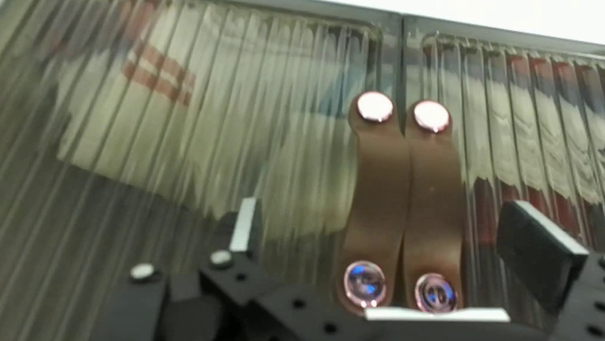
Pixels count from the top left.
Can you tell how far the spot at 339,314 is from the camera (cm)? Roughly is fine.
9 centimeters
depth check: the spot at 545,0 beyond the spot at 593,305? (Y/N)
Y
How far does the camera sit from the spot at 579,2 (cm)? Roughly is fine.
24 centimeters
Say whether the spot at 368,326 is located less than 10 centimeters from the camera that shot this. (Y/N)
Y
